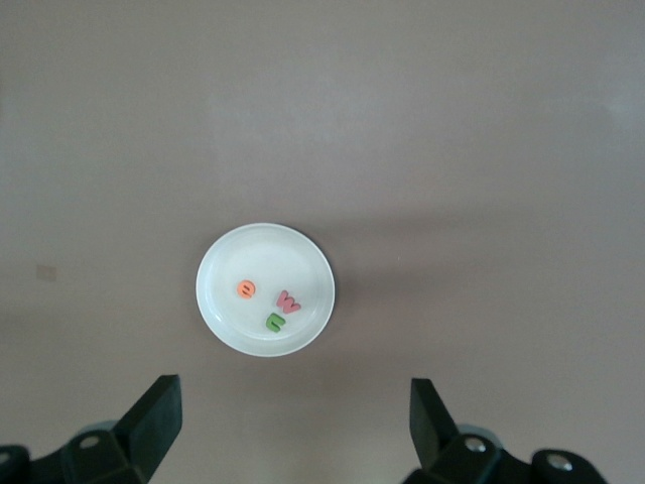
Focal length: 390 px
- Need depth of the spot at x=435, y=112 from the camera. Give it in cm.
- 52.7 centimetres.
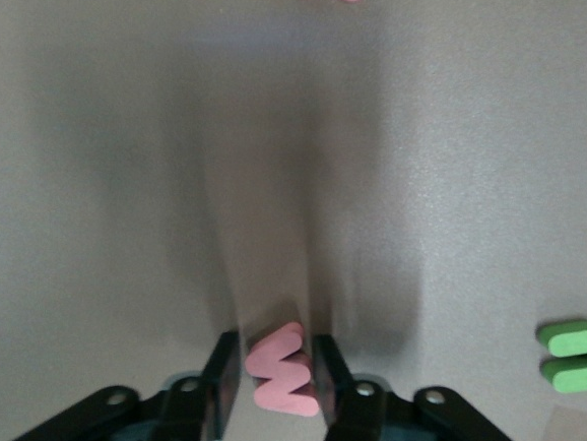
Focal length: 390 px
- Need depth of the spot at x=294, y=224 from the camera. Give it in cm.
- 14.8 centimetres.
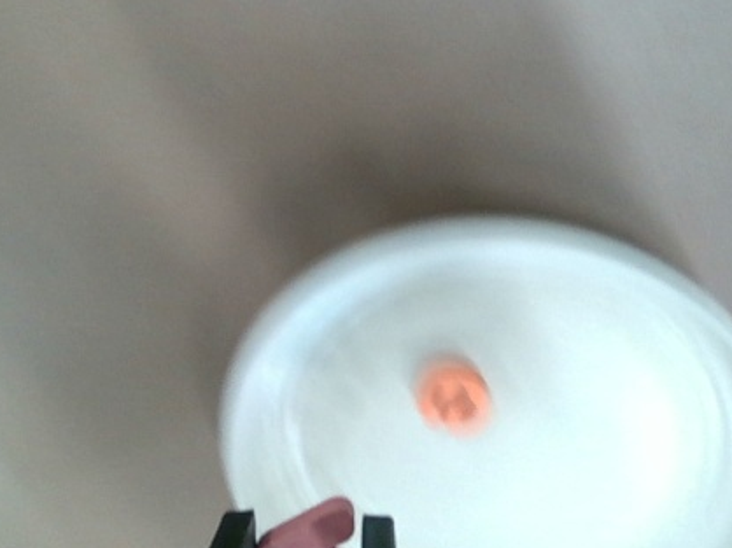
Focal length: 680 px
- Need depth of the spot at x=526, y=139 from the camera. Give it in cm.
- 21.9 centimetres.
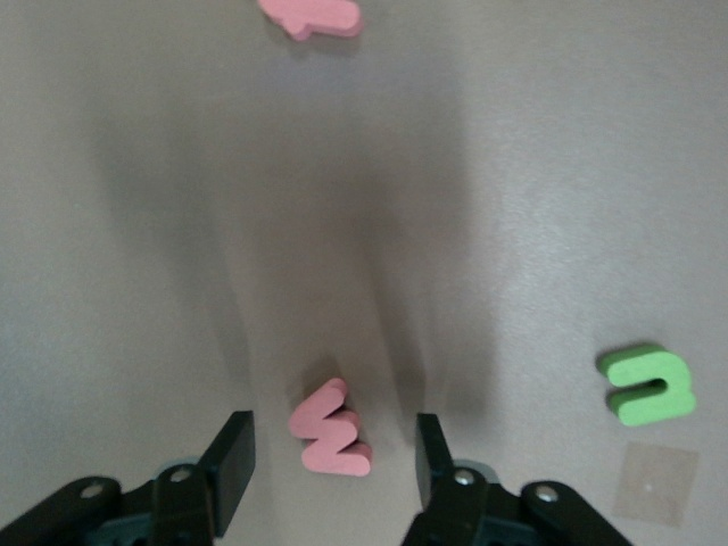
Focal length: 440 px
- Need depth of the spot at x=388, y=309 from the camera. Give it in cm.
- 15.7 centimetres.
